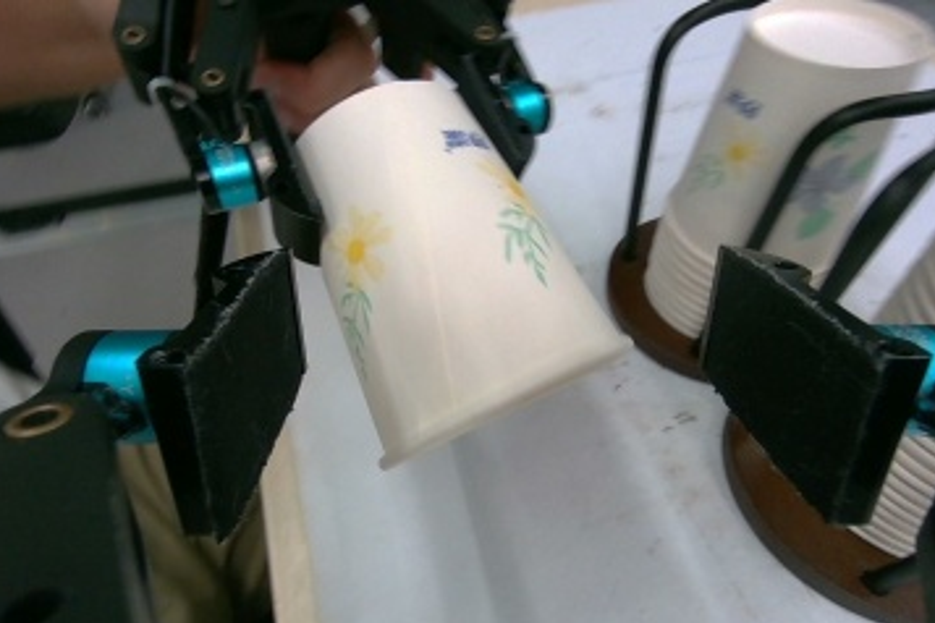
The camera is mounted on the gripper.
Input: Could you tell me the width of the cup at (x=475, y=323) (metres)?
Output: 0.053
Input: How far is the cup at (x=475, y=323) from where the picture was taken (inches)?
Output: 4.5
